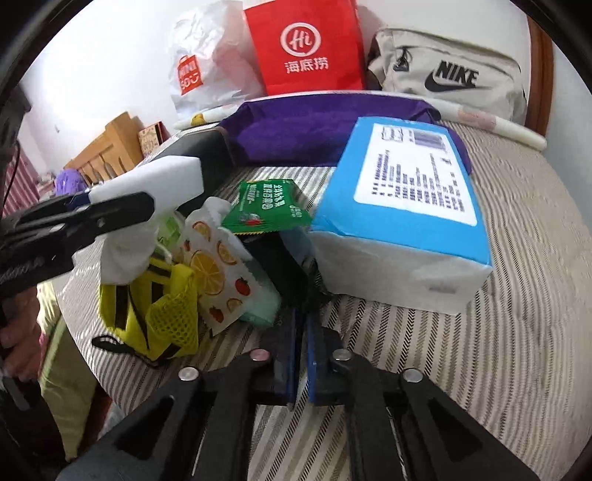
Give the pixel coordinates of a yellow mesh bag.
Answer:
(155, 307)

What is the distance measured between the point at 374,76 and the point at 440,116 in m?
0.197

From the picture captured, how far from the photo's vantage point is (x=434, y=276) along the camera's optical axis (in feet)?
0.308

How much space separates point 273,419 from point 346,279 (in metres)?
0.089

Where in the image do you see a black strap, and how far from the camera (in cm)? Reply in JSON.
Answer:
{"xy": [296, 285], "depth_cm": 13.7}

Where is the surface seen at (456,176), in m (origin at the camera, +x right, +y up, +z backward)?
(0.093, 0.045, -0.108)

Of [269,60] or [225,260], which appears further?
[269,60]

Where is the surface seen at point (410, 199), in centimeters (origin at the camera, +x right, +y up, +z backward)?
(5.4, 2.6, -10.0)

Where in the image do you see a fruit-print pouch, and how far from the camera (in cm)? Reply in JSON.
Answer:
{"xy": [215, 273], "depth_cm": 12.5}

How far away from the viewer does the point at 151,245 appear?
10.5 centimetres

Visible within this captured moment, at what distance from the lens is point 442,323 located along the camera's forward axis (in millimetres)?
115

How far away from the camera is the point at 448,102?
0.281 m

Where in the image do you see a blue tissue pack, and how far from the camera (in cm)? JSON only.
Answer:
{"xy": [400, 218], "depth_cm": 9.4}

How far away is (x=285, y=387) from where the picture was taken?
0.216ft

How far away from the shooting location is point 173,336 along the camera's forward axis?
0.380 ft

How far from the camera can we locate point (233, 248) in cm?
12.0

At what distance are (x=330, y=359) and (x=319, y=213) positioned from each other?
6.5 centimetres

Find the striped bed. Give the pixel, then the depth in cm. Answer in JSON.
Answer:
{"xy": [481, 351], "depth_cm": 9.7}

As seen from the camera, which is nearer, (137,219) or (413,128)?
(137,219)

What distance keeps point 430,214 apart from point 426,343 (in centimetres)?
7.4

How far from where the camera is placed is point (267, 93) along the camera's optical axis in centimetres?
45.3
